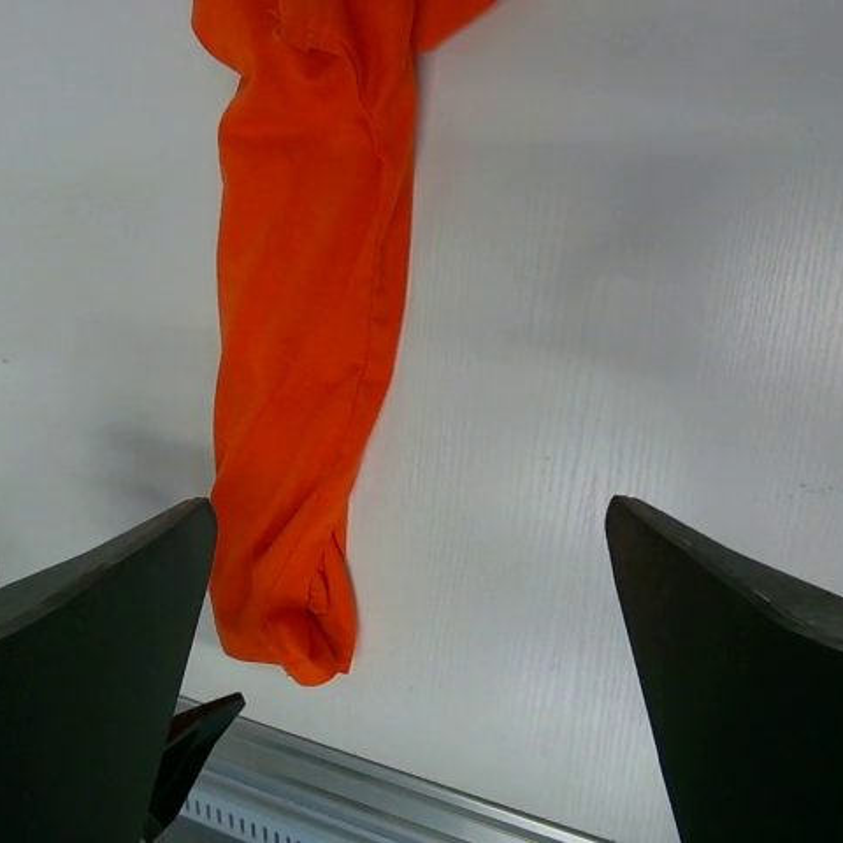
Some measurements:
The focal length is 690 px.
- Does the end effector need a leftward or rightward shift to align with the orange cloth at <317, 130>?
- Left!
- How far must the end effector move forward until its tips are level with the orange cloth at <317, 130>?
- Close to 26.9 cm.
